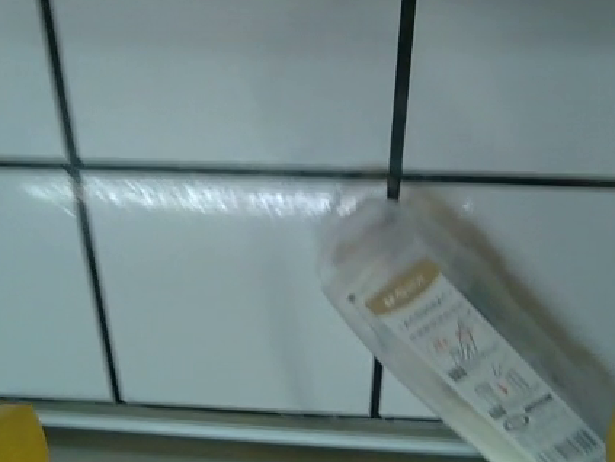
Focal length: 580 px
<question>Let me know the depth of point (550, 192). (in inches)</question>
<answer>~7 in</answer>
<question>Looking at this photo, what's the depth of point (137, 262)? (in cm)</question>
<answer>~19 cm</answer>
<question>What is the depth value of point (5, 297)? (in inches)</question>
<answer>~8 in</answer>
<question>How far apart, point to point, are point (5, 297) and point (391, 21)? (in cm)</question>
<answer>~16 cm</answer>
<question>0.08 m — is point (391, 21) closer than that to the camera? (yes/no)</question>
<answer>no</answer>
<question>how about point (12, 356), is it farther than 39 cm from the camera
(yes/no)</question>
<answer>no</answer>
